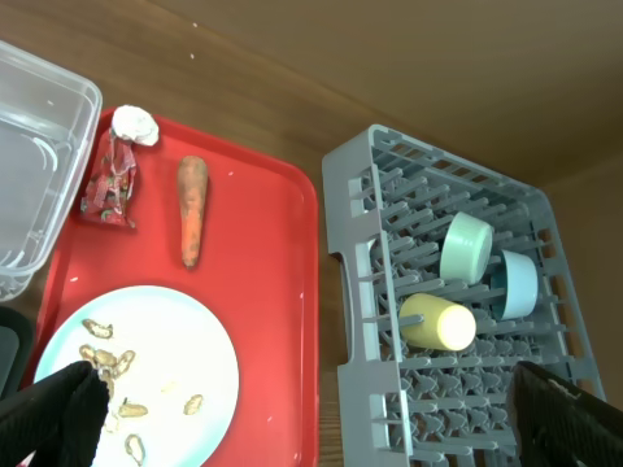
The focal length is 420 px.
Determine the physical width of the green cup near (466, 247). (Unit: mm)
72 mm.

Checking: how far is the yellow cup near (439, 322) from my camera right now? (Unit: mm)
518 mm.

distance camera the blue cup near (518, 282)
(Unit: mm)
638 mm.

